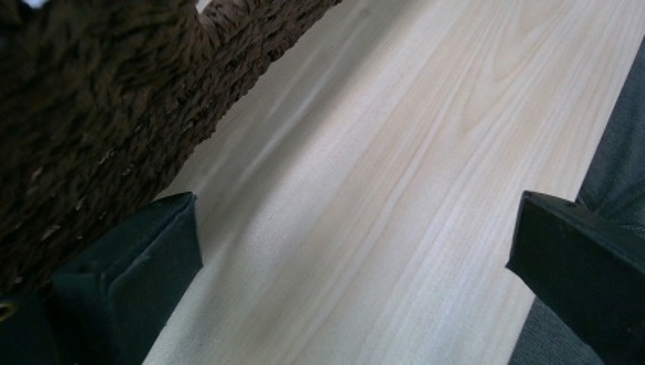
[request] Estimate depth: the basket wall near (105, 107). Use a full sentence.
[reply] The distance from the camera to the basket wall near (105, 107) comes out to 81mm.
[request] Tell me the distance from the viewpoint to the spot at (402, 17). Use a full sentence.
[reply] The camera is separated from the spot at (402, 17) by 180mm.
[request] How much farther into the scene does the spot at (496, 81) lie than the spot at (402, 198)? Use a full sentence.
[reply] From the camera, the spot at (496, 81) is more distant than the spot at (402, 198) by 27mm.
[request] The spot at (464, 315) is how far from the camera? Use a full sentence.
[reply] The estimated depth of the spot at (464, 315) from the camera is 152mm.
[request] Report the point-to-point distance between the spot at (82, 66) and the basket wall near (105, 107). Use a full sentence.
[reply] The direct distance between the spot at (82, 66) and the basket wall near (105, 107) works out to 15mm.
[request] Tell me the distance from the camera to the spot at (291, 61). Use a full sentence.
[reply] The spot at (291, 61) lies at roughly 160mm from the camera.
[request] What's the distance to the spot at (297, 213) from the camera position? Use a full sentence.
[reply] The spot at (297, 213) lies at roughly 146mm from the camera.
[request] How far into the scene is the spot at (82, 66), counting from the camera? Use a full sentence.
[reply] The spot at (82, 66) is at a depth of 67mm.
